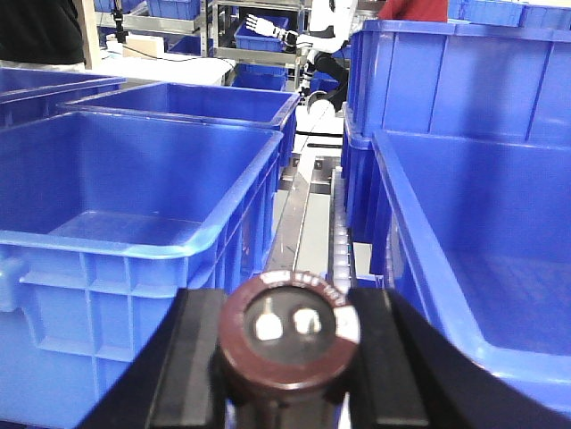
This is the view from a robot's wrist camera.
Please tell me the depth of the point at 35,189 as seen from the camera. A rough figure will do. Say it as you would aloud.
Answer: fifty-six centimetres
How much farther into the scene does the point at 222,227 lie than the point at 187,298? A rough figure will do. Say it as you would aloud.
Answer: nineteen centimetres
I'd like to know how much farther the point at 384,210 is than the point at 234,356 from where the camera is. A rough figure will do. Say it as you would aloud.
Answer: forty-two centimetres
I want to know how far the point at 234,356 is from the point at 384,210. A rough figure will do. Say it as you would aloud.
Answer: forty-three centimetres
